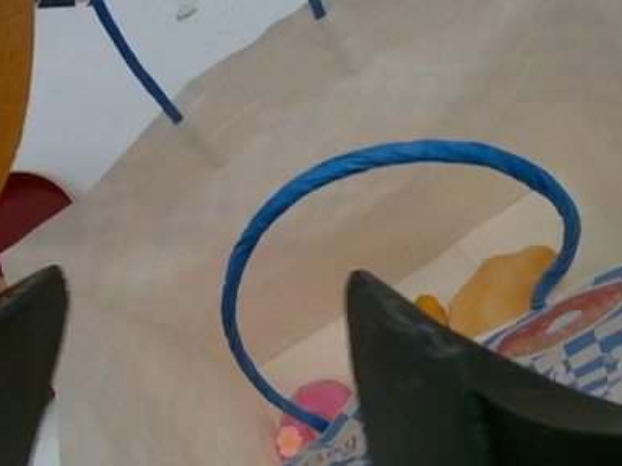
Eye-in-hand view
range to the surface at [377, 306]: 12.7 centimeters.
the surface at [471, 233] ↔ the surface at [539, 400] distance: 41.7 centimeters.
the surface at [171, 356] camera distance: 37.4 centimeters.
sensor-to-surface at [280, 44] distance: 27.6 centimeters.
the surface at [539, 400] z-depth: 8.1 centimeters.
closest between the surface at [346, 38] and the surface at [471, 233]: The surface at [346, 38].
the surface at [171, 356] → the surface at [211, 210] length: 10.2 centimeters.
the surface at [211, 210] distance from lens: 32.7 centimeters.
